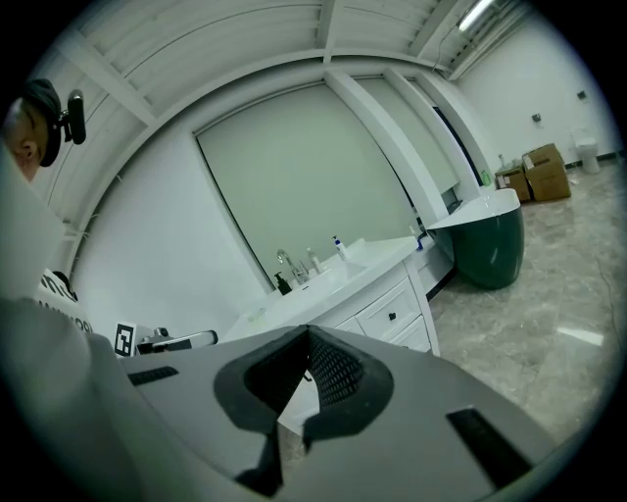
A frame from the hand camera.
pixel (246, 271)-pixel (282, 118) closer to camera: Pixel (246, 271).
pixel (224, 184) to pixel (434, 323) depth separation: 209 millimeters.
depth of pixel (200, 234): 912 millimeters.
